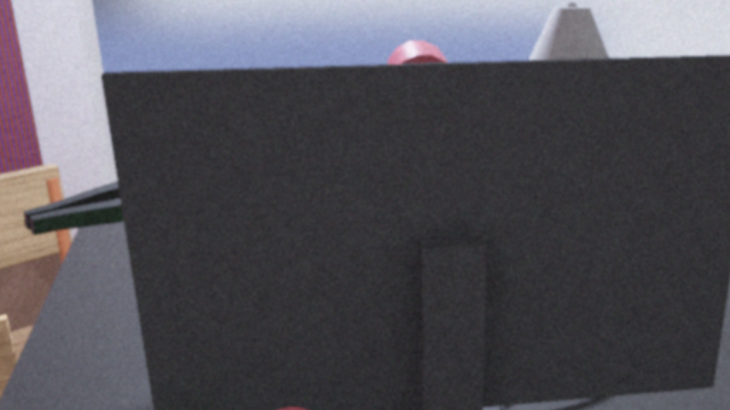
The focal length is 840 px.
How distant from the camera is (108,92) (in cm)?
65.8

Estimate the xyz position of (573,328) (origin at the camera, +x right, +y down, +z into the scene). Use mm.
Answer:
(193, 115, 761)

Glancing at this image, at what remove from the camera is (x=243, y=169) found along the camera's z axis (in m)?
0.687

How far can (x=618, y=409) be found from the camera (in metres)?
0.935

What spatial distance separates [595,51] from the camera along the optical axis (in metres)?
0.915

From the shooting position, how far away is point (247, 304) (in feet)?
2.395

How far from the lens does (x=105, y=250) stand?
141.4cm

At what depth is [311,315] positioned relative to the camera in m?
0.738

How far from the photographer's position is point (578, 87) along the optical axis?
67.9 centimetres

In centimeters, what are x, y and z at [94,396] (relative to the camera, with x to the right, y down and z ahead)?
(-31.7, 22.6, 101.3)

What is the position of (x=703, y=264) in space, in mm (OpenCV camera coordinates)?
(312, 55, 746)

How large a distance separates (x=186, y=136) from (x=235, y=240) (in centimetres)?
9.5

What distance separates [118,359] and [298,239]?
19.12 inches

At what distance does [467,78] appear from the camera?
0.671m
